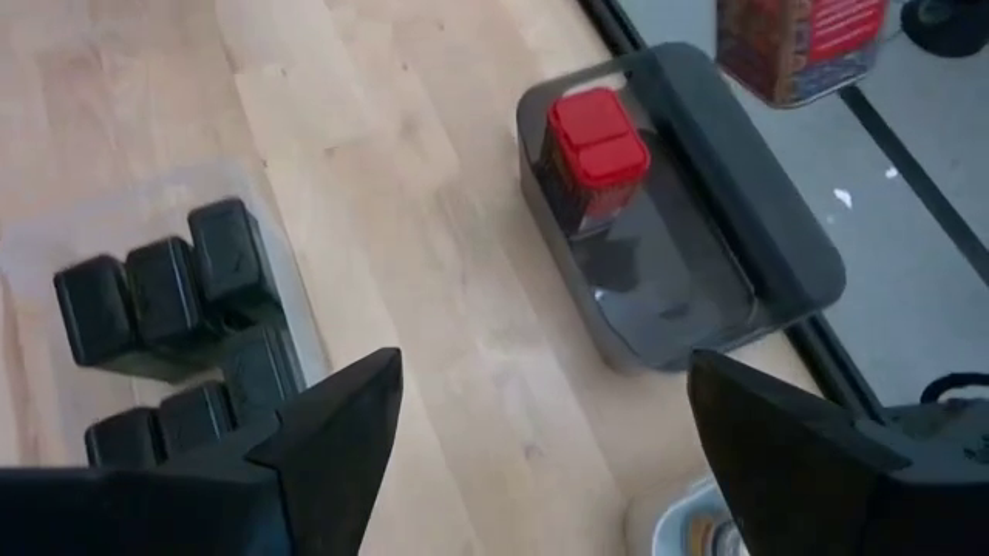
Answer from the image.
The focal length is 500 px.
Operator: Which horizontal and vertical shift centers the end effector on the red-topped spice? Use cm.
Robot: 4.6 right and 2.0 up
Operator: How far in the gripper's pointing direction does the red-topped spice lie beyond the fingertips? Use cm. Digits only.
Robot: 20.8
